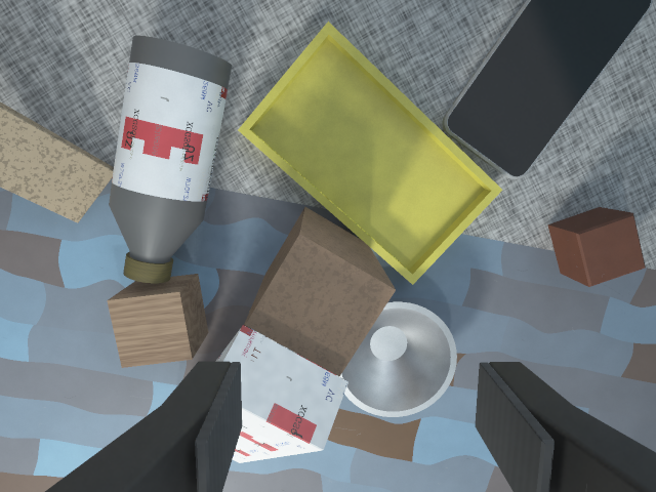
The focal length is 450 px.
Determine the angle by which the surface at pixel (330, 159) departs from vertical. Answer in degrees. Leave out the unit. 90
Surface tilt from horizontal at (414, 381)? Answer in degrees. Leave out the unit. 49
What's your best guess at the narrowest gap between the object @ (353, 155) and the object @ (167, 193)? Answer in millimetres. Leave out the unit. 11
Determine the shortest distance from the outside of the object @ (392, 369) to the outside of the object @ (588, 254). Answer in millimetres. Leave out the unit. 97
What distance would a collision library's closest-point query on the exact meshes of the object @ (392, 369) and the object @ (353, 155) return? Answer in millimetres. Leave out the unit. 15
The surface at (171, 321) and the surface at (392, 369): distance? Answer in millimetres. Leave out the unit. 167
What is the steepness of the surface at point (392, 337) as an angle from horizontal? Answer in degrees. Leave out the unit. 0
